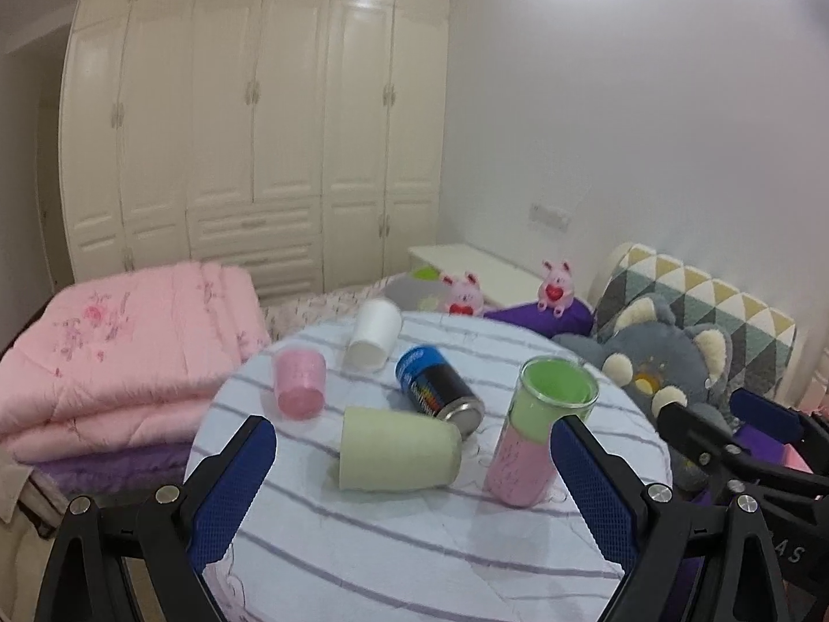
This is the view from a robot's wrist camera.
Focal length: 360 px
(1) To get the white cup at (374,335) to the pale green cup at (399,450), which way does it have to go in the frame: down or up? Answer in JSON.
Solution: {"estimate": "down"}
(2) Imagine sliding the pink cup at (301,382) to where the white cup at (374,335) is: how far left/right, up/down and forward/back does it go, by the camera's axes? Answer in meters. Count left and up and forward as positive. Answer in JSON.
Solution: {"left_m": -0.070, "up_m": 0.047, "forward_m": 0.098}
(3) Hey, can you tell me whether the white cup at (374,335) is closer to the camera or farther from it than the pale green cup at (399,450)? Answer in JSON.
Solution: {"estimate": "farther"}
